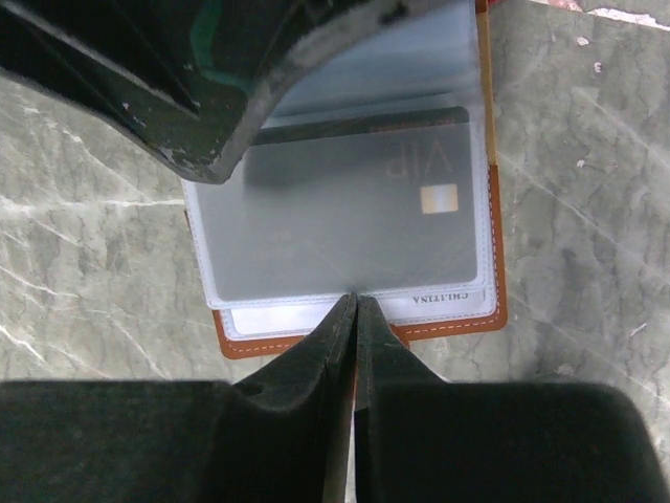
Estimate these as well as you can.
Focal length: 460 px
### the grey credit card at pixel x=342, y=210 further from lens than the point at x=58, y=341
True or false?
false

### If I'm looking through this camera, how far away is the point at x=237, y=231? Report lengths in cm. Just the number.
14.8

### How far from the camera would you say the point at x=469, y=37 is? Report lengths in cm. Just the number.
12.0

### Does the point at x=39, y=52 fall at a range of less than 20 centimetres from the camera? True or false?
true

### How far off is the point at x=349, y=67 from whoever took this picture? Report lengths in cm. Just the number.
13.0

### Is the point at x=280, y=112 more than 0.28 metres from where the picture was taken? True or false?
false

